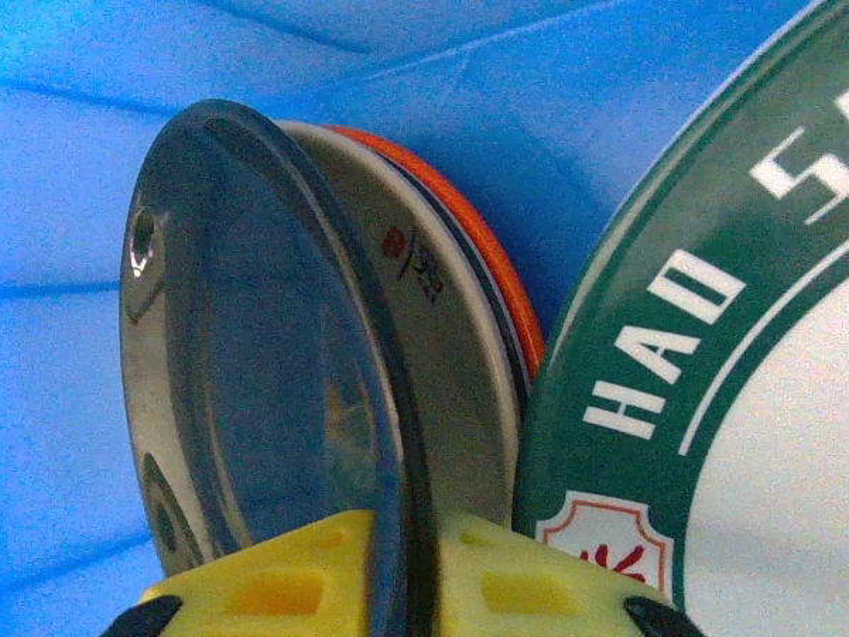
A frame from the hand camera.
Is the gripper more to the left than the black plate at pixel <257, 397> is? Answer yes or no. No.
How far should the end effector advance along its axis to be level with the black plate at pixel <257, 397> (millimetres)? ~57 mm.
